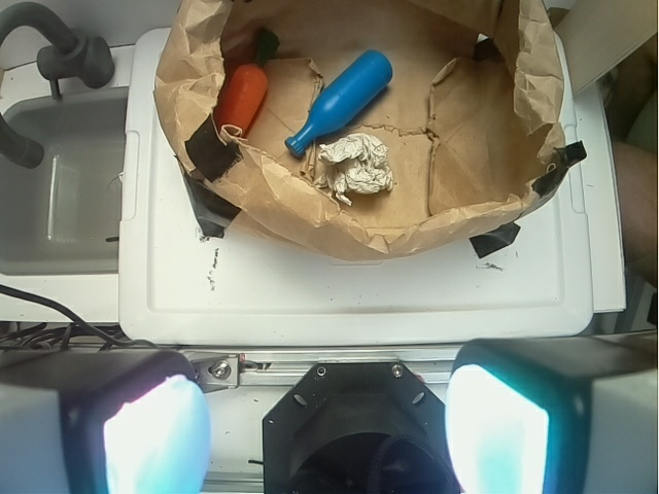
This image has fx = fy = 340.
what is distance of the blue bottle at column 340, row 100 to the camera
10.8in
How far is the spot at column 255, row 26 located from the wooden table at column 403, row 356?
There isn't a wooden table in this view.
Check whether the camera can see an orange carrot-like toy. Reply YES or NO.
YES
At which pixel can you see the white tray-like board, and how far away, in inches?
column 350, row 298, 11.3in
